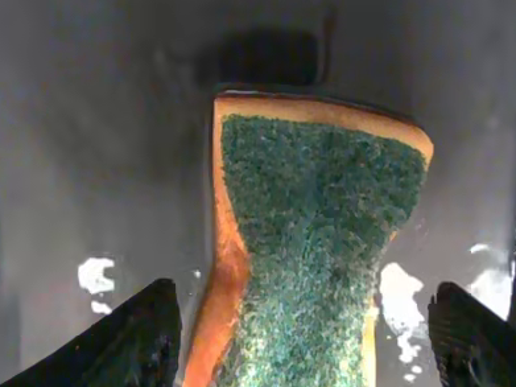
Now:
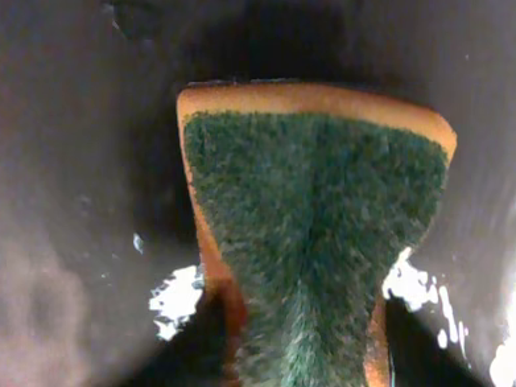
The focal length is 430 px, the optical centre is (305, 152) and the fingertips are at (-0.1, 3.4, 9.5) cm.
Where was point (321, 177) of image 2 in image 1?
[325, 176]
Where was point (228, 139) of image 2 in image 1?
[255, 136]
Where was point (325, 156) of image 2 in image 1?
[329, 158]
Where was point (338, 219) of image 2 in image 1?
[339, 210]
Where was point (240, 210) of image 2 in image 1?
[258, 193]
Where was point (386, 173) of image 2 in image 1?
[377, 172]
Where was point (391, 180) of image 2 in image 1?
[381, 177]
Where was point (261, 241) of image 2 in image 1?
[271, 220]
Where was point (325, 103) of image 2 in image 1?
[331, 116]
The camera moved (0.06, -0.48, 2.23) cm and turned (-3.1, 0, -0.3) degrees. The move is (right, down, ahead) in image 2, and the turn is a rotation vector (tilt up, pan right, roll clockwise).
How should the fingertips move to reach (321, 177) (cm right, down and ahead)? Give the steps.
In image 1: (325, 176)
Lens distortion: small
Without the rotation = (325, 176) rotated by (3.1, 0, 0.3) degrees = (325, 153)
Disparity in y = 153 - 177 = -24 px
Pixels from centre = 153 - 152 = 1 px
Depth = (focal length * move down - pixels from centre * move ahead) / disparity = (430 * (-0.48) - 1 * 2.23) / (-24) = (-206.4 - 2.23) / (-24) = -208.63 / (-24) = 8.7 cm
Right of the camera = (x - centre x) * depth / focal length = (321 - 305) * 8.7 / 430 = 0.3 cm
Down from the camera = (y - centre y) * depth / focal length = (177 - 152) * 8.7 / 430 = 0.5 cm
Offset = (right, down, depth) - fingertips = (0.3, 0.5, 8.7) - (-0.1, 3.4, 9.5) = (0.4, -2.9, -0.8) cm
Is that point where the fingertips would close? no
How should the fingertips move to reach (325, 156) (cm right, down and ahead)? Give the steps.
In image 1: (329, 158)
Lens distortion: small
Without the rotation = (329, 158) rotated by (3.1, 0, 0.3) degrees = (329, 135)
Disparity in y = 135 - 156 = -21 px
Pixels from centre = 135 - 152 = -17 px
Depth = (focal length * move down - pixels from centre * move ahead) / disparity = (430 * (-0.48) - (-17) * 2.23) / (-21) = (-206.4 - (-37.91)) / (-21) = -168.49 / (-21) = 8.0 cm
Right of the camera = (x - centre x) * depth / focal length = (325 - 305) * 8.0 / 430 = 0.4 cm
Down from the camera = (y - centre y) * depth / focal length = (156 - 152) * 8.0 / 430 = 0.1 cm
Offset = (right, down, depth) - fingertips = (0.4, 0.1, 8.0) - (-0.1, 3.4, 9.5) = (0.5, -3.3, -1.5) cm
Is that point where the fingertips would close? no
